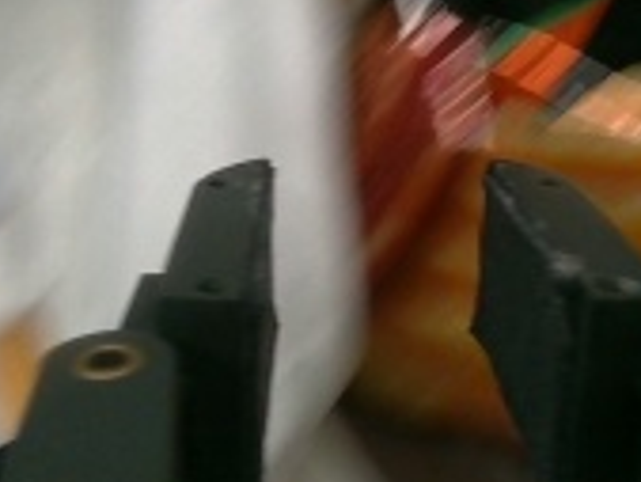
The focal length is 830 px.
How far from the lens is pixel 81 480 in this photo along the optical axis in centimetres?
5.7

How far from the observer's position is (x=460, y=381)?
0.183 m

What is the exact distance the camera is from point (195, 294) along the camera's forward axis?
0.247 feet

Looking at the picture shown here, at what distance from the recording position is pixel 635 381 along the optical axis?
0.076 metres

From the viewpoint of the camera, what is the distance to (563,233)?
0.285 ft

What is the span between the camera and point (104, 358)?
72mm

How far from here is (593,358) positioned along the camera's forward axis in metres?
0.075

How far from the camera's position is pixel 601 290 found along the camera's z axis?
0.245 feet
